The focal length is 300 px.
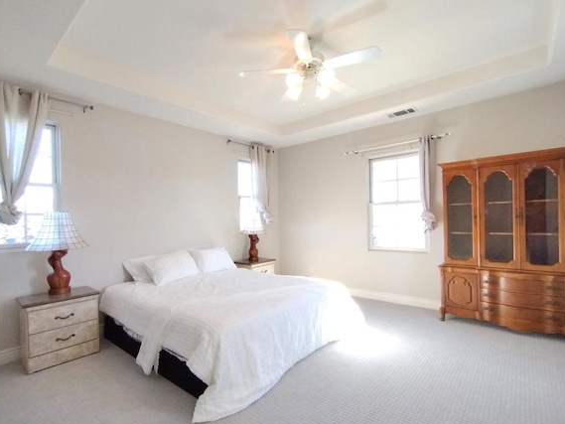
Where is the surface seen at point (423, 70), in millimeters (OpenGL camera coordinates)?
(1503, 1512, -3278)

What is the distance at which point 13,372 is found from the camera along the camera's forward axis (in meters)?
2.45

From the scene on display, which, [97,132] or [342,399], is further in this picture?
[97,132]

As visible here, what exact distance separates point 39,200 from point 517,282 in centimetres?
499

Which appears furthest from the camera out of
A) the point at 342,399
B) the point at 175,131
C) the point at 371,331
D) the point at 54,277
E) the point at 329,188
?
the point at 329,188

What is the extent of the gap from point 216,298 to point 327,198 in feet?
9.82

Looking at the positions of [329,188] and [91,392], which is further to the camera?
[329,188]

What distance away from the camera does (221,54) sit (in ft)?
9.31

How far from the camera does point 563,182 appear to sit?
300 cm

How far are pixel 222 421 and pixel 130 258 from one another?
2372 mm

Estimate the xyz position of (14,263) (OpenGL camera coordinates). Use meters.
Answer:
(-2.55, -0.49, -2.74)

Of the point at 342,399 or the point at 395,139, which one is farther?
the point at 395,139

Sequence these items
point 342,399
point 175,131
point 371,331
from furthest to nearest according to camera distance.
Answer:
point 175,131 → point 371,331 → point 342,399

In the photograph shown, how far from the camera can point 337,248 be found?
16.4 feet

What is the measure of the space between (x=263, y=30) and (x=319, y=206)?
3128 millimetres

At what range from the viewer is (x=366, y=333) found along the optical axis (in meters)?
3.26

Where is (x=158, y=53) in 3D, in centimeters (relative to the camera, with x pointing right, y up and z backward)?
(-115, 147, -278)

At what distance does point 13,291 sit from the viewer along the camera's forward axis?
8.94 feet

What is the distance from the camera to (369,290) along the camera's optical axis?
15.1ft

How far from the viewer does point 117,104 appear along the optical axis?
3419 millimetres

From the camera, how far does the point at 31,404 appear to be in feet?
6.62

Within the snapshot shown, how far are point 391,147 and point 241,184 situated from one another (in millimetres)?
2446

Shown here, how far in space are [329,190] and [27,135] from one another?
13.0 ft
